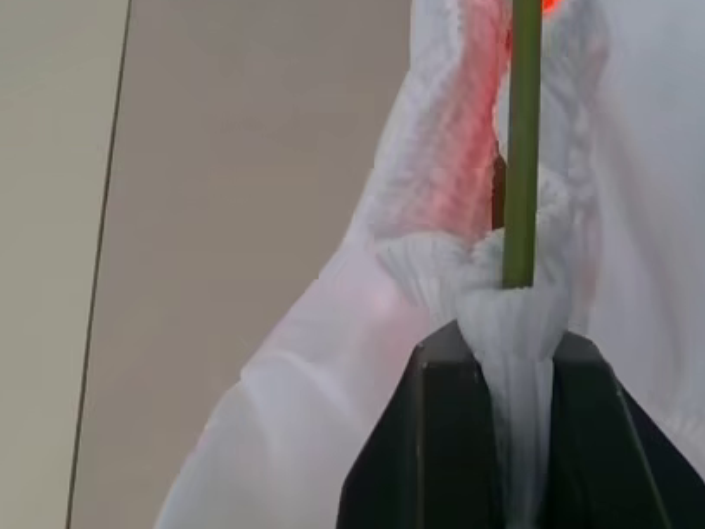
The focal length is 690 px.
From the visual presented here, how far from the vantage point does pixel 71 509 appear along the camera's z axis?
23.4 cm

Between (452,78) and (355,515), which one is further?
(452,78)

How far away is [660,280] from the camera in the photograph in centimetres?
19.2

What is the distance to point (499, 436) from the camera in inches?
2.64

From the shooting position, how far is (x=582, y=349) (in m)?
0.071

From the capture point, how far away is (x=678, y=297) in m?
0.188

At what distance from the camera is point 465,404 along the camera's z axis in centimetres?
6.5

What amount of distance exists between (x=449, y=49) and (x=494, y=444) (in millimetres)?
73

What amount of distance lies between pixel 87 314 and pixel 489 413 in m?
0.237

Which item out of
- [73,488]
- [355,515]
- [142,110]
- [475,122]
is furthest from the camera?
[142,110]

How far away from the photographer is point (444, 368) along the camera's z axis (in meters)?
0.070

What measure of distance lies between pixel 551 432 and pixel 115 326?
0.224 metres

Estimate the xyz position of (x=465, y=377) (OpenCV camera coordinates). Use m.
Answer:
(0.011, 0.011, 0.068)

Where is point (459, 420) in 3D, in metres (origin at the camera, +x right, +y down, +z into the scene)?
(0.010, 0.015, 0.064)

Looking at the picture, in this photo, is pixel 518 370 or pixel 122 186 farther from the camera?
pixel 122 186

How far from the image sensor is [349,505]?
6.1 cm

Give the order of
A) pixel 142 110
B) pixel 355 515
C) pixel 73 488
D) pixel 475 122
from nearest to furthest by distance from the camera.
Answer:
1. pixel 355 515
2. pixel 475 122
3. pixel 73 488
4. pixel 142 110

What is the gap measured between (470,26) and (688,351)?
0.391 ft

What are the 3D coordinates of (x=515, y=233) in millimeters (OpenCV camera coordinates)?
(17, -3, 72)

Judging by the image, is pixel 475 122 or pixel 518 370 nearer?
pixel 518 370

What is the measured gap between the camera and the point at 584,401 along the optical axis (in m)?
0.064

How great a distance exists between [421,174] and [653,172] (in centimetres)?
12.9

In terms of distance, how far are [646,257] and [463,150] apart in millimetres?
113
